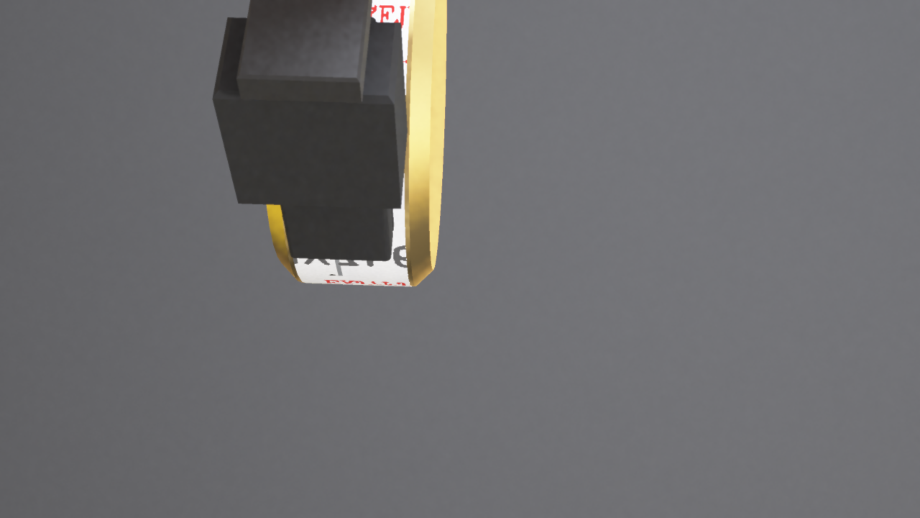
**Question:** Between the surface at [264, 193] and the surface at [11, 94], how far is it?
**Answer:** About 477 mm.

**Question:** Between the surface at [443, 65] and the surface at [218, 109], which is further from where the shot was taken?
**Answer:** The surface at [443, 65].

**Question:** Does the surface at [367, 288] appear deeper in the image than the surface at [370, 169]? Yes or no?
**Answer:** Yes.

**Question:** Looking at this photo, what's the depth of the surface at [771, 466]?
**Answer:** About 550 mm.

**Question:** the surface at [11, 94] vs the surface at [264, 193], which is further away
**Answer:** The surface at [11, 94].

